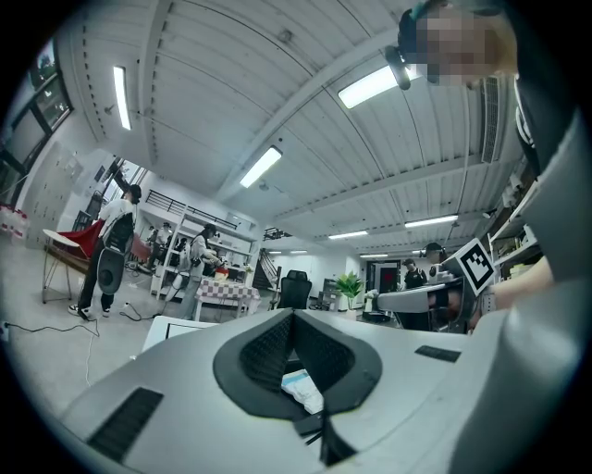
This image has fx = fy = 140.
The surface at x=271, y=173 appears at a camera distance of 2.7m.
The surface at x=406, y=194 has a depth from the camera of 2.5m.
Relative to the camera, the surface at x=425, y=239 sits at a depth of 4.1m.
